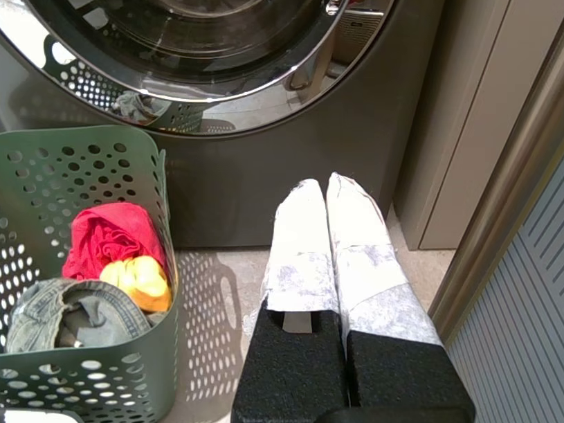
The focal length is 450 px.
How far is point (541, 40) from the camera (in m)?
0.589
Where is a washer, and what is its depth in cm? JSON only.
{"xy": [253, 57], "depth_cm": 60.2}
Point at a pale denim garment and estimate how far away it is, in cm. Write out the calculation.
Location: (72, 313)
Edge pixels: (10, 317), (139, 308)
Size in the image = √((139 - 10)² + (317 - 308)²) = 129 px
Real size ≈ 17.8 cm
Depth = focal length × real size / size in the image = 450 × 17.8 / 129 = 62.1 cm
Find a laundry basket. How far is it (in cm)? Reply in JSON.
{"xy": [28, 176], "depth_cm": 67.7}
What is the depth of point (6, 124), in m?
0.665
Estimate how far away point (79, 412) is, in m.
0.524
